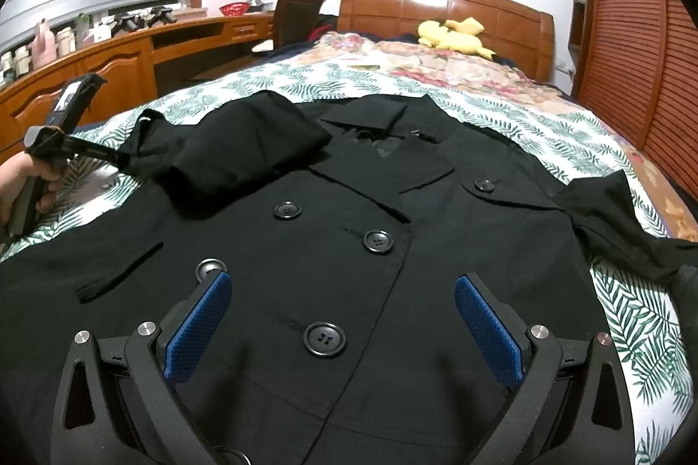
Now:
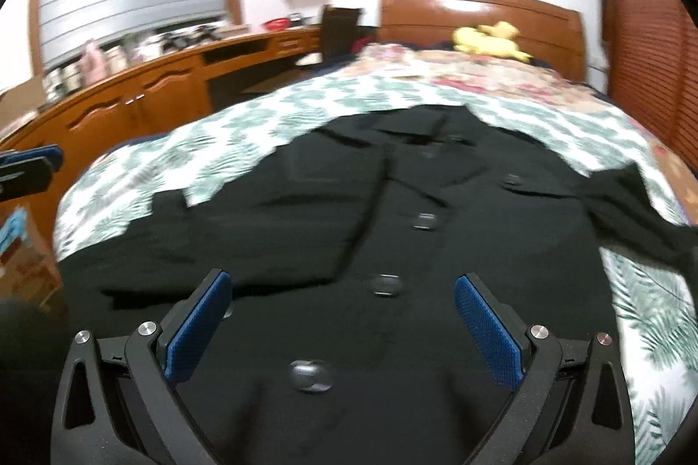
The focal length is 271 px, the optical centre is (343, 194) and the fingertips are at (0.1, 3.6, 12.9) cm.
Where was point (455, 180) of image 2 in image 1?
[419, 184]
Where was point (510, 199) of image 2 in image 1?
[485, 208]
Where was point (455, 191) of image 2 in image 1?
[418, 199]
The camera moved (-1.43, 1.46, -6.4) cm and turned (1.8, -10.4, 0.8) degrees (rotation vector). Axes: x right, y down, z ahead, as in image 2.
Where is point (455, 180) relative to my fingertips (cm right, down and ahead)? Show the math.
Same point in image 1: (419, 184)
Lens distortion: too large to triangulate
Estimated depth ≈ 32.7 cm
Right of the camera ≈ 14.4 cm
Down from the camera ≈ -1.9 cm
From the fingertips = (right, down, depth) - fingertips = (14.4, -1.9, 32.7) - (0.1, 3.6, 12.9) = (14.3, -5.5, 19.8) cm
Would the fingertips close on that exact spot? no
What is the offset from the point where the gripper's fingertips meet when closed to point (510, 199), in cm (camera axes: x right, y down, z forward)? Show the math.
Same point in image 1: (485, 208)
Lens distortion: too large to triangulate
Estimated depth ≈ 27.9 cm
Right of the camera ≈ 19.9 cm
Down from the camera ≈ 0.6 cm
From the fingertips = (right, down, depth) - fingertips = (19.9, 0.6, 27.9) - (0.1, 3.6, 12.9) = (19.8, -3.0, 15.0) cm
Would the fingertips close on that exact spot? no
